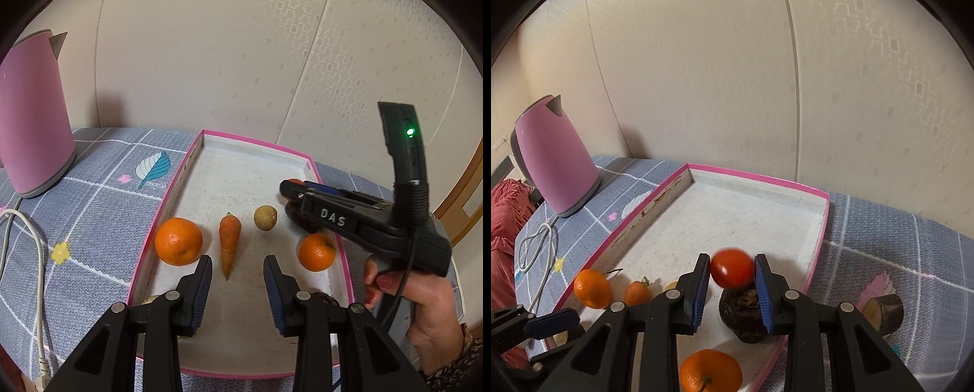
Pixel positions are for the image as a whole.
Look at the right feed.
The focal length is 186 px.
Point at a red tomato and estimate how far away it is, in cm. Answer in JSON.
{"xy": [733, 268], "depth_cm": 10.7}
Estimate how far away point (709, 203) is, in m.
0.222
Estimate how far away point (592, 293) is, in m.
0.118
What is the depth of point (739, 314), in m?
0.105
